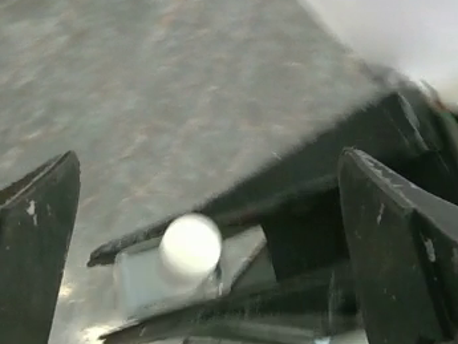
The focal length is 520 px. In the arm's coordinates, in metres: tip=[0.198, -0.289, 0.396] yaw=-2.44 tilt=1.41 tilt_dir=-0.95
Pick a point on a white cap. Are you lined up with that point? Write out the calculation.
White cap: pixel (190, 243)
Spot straight below the gripper: (12, 315)
Offset right in the picture ≈ -0.007 m (measured parallel to the ground, though from here the point appears right of the landing spot)
Offset up in the picture ≈ -0.023 m (measured parallel to the ground, though from here the point appears above the landing spot)
Picture right, in the arm's axes = (cos(yaw), sin(yaw)) = (cos(-2.44), sin(-2.44)) = (-0.764, -0.645)
Picture up, in the arm's axes = (-sin(yaw), cos(yaw)) = (0.645, -0.764)
Move = offset right × picture right + offset up × picture up = -0.007 × (-0.764, -0.645) + (-0.023) × (0.645, -0.764) = (-0.009, 0.022) m
Target = tip + move = (0.198, -0.289) + (-0.009, 0.022) = (0.189, -0.267) m
Length of the move = √((-0.009)² + 0.022²) = 0.024 m
Lined up (within 0.02 m)? 0.024 ≥ 0.02, so no
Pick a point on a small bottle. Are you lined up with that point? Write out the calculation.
Small bottle: pixel (175, 270)
Spot straight below the gripper: (12, 315)
Offset right in the picture ≈ -0.007 m (measured parallel to the ground, though from here the point appears right of the landing spot)
Offset up in the picture ≈ -0.028 m (measured parallel to the ground, though from here the point appears above the landing spot)
Picture right, in the arm's axes = (cos(yaw), sin(yaw)) = (cos(-2.44), sin(-2.44)) = (-0.764, -0.645)
Picture up, in the arm's axes = (-sin(yaw), cos(yaw)) = (0.645, -0.764)
Move = offset right × picture right + offset up × picture up = -0.007 × (-0.764, -0.645) + (-0.028) × (0.645, -0.764) = (-0.013, 0.026) m
Target = tip + move = (0.198, -0.289) + (-0.013, 0.026) = (0.185, -0.263) m
Length of the move = √((-0.013)² + 0.026²) = 0.029 m
Lined up (within 0.02 m)? 0.029 ≥ 0.02, so no
